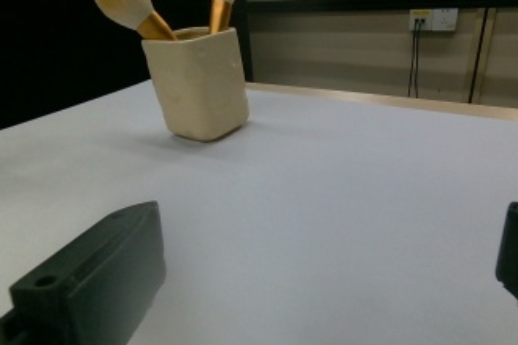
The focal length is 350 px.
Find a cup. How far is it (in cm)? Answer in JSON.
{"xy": [194, 64], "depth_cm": 33.8}
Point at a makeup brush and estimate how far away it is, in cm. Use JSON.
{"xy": [220, 18], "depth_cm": 37.2}
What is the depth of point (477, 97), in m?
1.380
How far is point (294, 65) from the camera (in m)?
1.648
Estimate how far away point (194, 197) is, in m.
0.292
